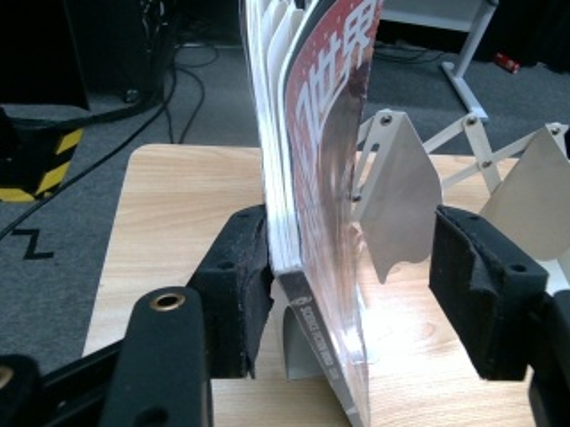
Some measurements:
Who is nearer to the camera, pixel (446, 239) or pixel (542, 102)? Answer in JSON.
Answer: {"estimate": "pixel (446, 239)"}
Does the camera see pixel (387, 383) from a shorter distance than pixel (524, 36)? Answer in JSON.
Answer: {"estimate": true}
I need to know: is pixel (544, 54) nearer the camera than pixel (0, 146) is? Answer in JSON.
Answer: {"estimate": false}
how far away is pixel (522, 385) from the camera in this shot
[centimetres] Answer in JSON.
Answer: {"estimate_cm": 31.9}
